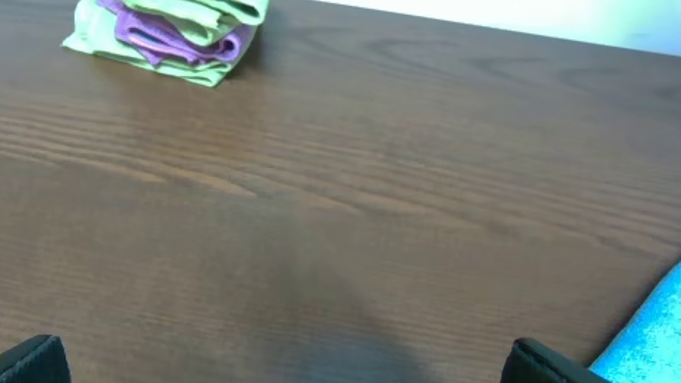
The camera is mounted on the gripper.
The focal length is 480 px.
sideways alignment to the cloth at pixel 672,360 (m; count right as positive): 0.207
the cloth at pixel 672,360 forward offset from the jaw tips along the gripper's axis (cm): 11.3
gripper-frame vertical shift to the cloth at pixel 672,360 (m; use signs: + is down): 0.115
